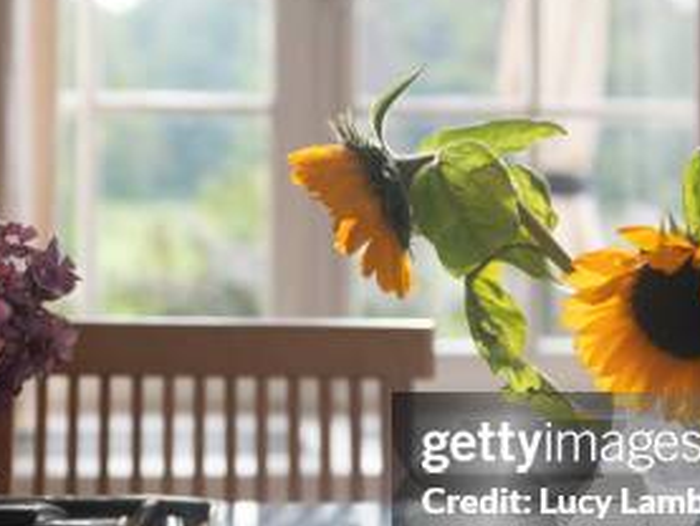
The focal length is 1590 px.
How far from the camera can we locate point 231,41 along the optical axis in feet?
10.1

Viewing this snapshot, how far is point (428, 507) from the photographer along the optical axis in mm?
1733

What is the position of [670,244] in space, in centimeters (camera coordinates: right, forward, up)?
(19, 98, 1)

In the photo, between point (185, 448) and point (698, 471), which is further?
point (185, 448)

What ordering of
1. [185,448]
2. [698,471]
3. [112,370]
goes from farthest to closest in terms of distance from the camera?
[185,448] → [112,370] → [698,471]

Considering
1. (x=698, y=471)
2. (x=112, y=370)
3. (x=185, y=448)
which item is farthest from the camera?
(x=185, y=448)

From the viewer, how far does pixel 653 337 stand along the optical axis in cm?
98

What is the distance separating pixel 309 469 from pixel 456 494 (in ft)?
2.44

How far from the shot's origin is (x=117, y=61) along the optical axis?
3.05 m

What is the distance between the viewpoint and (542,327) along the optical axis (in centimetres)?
315

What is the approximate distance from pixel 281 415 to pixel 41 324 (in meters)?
1.85

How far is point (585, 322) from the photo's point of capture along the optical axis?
99 centimetres

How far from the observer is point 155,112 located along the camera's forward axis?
3040 millimetres

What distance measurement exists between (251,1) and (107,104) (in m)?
0.34

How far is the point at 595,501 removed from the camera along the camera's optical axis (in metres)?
1.78

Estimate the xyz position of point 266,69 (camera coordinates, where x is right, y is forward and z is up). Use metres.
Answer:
(-0.16, 3.06, 0.37)

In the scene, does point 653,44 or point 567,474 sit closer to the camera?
point 567,474

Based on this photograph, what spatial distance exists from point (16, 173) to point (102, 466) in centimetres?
111

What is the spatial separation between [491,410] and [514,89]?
84 cm

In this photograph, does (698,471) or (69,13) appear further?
(69,13)

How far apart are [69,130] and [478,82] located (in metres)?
0.80

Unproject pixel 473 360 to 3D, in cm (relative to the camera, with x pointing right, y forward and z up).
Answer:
(24, 310, -19)

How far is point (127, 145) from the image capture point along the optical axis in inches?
121
